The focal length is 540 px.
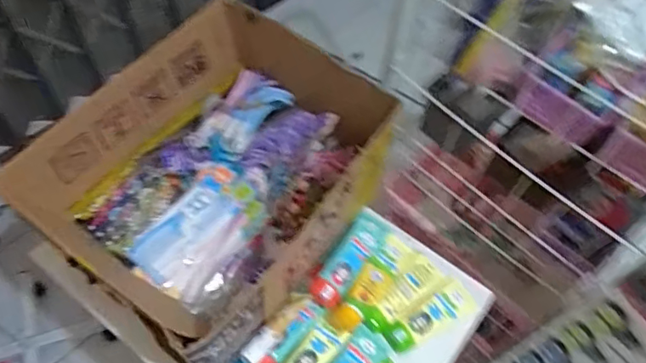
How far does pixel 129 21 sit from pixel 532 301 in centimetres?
132.2

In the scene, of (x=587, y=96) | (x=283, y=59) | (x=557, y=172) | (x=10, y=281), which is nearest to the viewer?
(x=587, y=96)

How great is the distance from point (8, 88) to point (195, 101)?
2.853 ft

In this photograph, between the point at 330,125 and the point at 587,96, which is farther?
the point at 330,125

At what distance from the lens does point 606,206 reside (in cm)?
93.3

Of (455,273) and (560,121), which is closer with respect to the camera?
(560,121)

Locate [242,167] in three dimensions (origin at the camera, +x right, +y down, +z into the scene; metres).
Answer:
(-0.120, -0.020, 0.809)

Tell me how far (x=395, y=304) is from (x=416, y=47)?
0.384m

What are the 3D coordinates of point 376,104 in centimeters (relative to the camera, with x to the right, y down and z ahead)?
(7.1, -10.5, 74.0)

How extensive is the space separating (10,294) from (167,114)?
0.940 m

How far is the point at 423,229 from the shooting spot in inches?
44.70

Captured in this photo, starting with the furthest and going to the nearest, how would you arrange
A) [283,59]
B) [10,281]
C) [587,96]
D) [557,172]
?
[10,281] → [557,172] → [283,59] → [587,96]

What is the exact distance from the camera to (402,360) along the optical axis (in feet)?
2.527

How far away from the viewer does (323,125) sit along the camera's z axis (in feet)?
2.579

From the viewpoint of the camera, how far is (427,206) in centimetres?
120.6

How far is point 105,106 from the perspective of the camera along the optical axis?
68.9 centimetres

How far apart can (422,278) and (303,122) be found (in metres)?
0.297

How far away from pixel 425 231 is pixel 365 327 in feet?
1.304

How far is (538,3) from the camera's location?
2.339 feet

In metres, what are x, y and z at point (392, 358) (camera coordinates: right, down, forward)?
(0.097, 0.249, 0.770)

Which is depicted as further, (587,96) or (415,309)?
(415,309)

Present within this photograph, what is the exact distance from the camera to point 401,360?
2.528 feet

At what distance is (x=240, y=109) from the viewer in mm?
846
